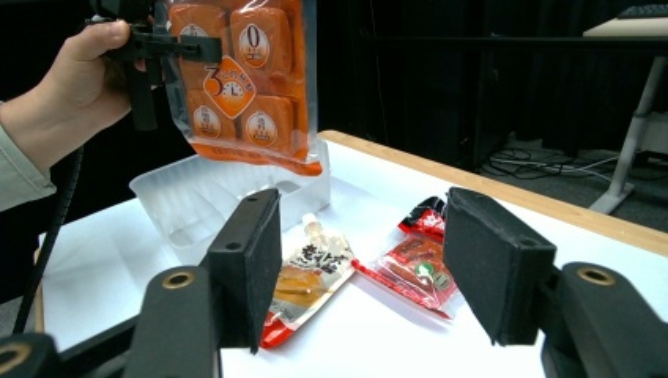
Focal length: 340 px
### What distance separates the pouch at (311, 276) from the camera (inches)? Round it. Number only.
14

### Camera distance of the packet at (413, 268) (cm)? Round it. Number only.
34

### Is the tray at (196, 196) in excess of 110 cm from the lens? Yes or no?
No.

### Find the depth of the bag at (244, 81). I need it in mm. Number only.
337

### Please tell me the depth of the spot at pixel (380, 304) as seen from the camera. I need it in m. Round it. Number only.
0.33

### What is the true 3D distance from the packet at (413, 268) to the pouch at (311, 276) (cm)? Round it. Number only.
10

